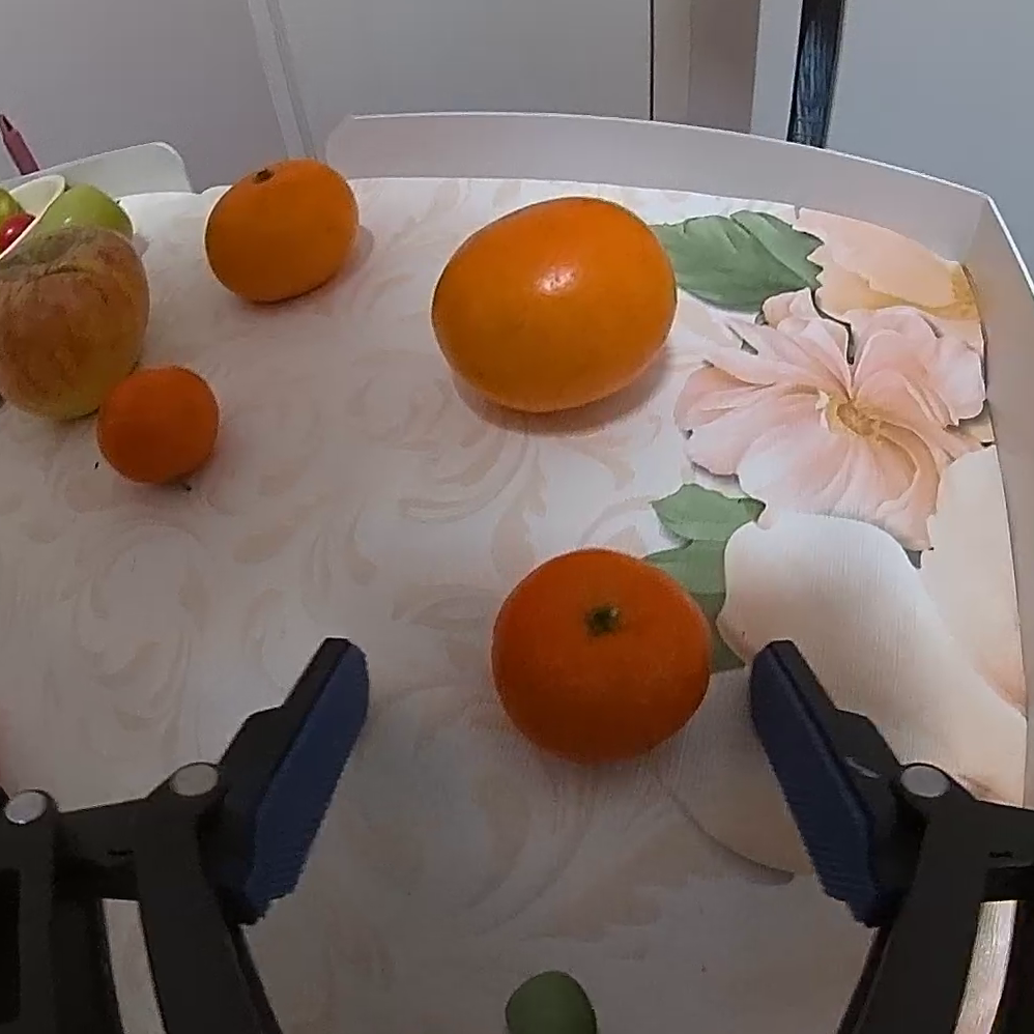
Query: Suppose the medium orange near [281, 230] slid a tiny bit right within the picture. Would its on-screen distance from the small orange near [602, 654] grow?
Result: No.
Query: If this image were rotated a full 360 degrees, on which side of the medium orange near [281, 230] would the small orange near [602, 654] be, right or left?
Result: Right.
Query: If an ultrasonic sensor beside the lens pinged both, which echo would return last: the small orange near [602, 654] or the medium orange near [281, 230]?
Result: The medium orange.
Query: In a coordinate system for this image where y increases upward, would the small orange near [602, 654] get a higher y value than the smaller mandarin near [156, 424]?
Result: No.
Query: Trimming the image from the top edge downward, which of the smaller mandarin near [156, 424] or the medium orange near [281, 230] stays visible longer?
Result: The smaller mandarin.
